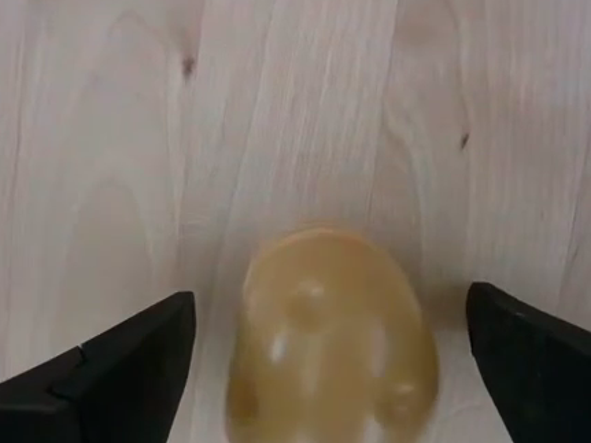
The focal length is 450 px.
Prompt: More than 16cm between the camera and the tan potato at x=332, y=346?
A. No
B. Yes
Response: A

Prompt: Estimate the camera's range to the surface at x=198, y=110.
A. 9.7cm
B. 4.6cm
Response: A

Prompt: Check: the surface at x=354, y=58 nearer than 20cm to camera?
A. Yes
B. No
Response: A

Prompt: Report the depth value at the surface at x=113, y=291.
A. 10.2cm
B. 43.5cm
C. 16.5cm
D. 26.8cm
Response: A

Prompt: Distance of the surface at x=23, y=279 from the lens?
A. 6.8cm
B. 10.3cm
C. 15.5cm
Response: B

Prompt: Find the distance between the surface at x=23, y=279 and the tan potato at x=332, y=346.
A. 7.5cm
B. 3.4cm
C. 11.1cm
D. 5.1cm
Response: A

